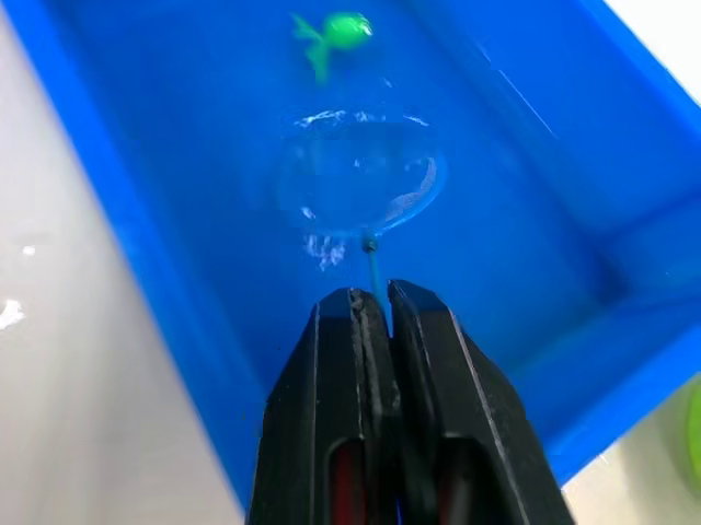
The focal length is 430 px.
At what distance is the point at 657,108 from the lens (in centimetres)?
16.1

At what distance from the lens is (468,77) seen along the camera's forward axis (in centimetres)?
21.5

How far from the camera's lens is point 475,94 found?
8.38 inches

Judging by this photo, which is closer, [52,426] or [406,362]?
[406,362]

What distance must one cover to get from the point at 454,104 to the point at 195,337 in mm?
164

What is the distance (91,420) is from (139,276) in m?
0.10

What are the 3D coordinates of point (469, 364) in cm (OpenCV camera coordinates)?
(1.8, 1.6, 6.4)

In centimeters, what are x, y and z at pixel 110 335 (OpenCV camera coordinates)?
(-10.1, 3.2, 17.8)

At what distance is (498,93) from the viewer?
0.21 meters

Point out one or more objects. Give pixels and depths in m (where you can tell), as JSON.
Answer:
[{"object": "green fish", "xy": [338, 28], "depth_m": 0.199}, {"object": "net", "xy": [357, 174]}]

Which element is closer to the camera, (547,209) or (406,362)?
(406,362)

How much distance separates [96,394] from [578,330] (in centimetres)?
20.2

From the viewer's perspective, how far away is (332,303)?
0.255 ft

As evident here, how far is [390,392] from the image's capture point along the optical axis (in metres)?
0.07

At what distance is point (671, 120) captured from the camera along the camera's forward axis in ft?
0.52

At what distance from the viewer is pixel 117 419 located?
0.554ft

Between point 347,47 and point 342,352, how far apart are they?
18.1 centimetres
